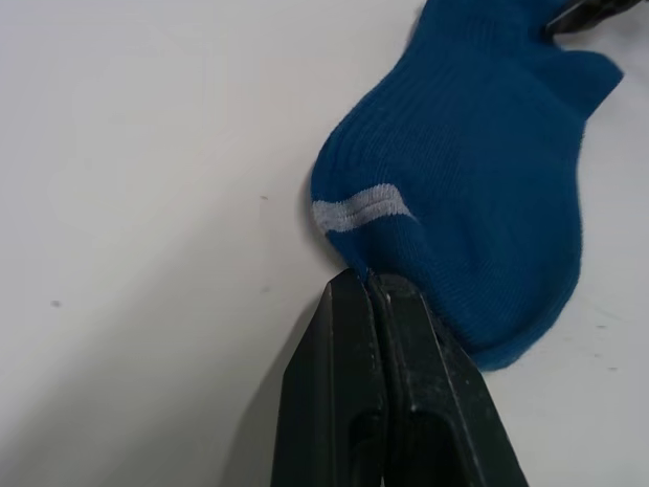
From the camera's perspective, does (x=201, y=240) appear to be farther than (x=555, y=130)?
No

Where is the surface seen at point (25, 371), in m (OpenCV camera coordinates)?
(-0.060, 0.025, 0.082)

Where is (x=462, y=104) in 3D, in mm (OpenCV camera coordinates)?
(45, -46, 136)

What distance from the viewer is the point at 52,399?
80 millimetres

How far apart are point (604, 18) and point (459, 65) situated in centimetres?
10.1

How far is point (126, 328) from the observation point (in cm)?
9.0

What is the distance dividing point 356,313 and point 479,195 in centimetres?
6.2

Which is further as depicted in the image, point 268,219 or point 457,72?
point 457,72

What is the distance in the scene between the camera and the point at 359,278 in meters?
0.091

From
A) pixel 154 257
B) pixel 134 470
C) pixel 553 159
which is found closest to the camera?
pixel 134 470

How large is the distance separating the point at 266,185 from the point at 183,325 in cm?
4.4

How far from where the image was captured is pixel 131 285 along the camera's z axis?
96mm

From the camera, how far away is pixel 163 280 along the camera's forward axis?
0.321 feet

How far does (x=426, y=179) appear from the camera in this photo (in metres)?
0.111

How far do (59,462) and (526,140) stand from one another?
150 millimetres

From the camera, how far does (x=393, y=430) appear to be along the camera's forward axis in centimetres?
5.9

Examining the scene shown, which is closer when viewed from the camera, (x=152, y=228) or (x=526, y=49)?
(x=152, y=228)

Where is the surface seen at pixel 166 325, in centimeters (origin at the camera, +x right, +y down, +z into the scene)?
(-3.5, 1.8, 9.2)

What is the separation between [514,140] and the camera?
134mm

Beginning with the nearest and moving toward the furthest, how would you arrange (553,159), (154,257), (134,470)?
1. (134,470)
2. (154,257)
3. (553,159)

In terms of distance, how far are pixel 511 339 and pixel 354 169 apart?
5.5 cm

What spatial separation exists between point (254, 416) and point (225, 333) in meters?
0.019

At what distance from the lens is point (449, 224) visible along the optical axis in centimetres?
10.7
